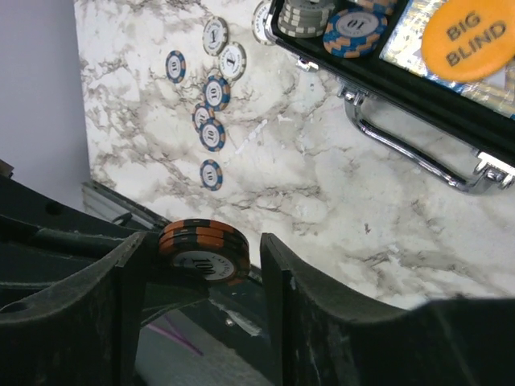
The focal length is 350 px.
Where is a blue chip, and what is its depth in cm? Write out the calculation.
Pixel: (211, 170)
Opposite edges: (207, 159), (215, 189)
Span in pixels = √((215 - 207)² + (189 - 159)²) = 31 px
True span ≈ 3.9 cm
Distance from the camera = focal length · true span / span in pixels = 350 · 3.9 / 31 = 44.0 cm
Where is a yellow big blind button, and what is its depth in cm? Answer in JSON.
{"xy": [476, 28], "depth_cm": 18.6}
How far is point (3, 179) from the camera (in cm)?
16.7
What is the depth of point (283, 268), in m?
0.098
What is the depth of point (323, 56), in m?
0.257
